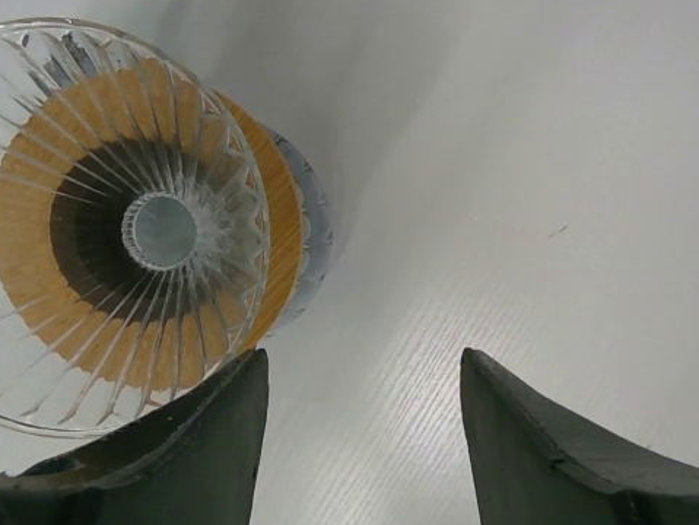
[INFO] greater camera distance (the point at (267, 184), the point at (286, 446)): The point at (286, 446).
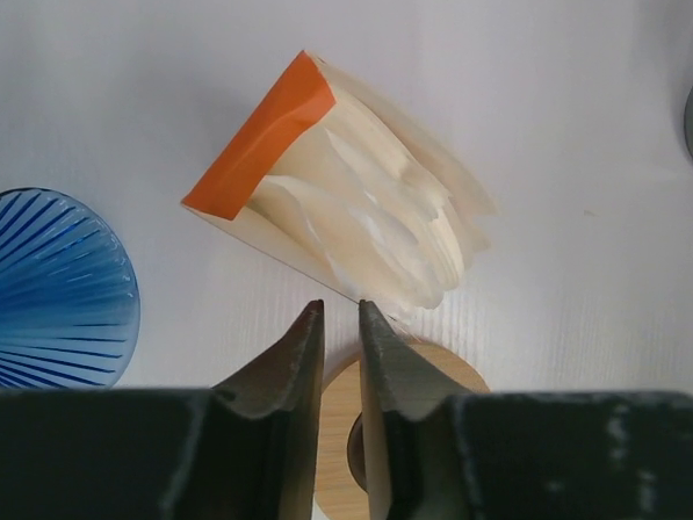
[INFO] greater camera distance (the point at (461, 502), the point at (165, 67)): The point at (165, 67).
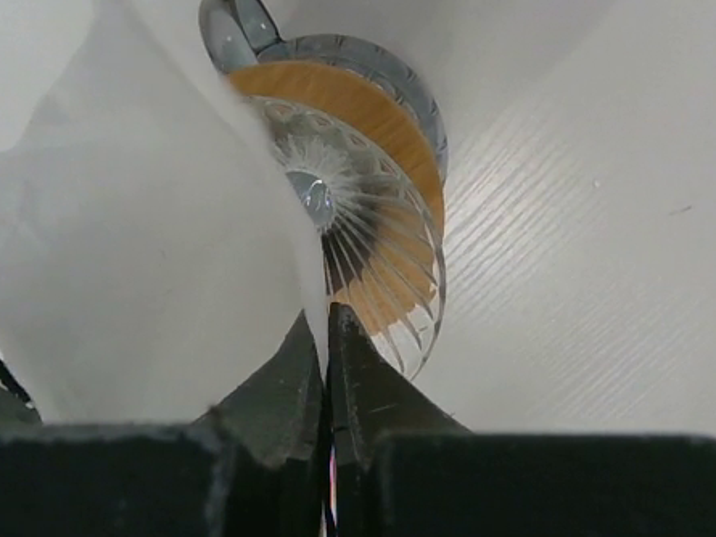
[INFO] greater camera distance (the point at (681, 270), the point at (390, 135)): The point at (681, 270).
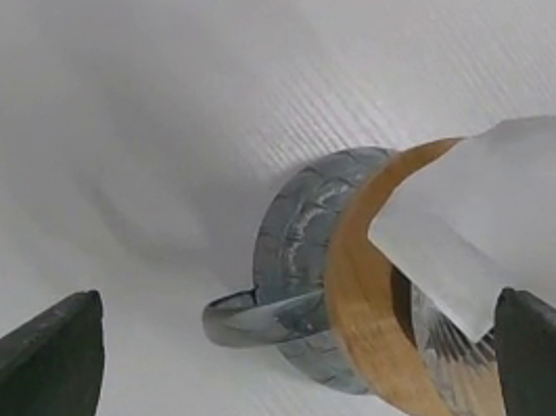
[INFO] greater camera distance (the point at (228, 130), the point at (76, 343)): The point at (228, 130).
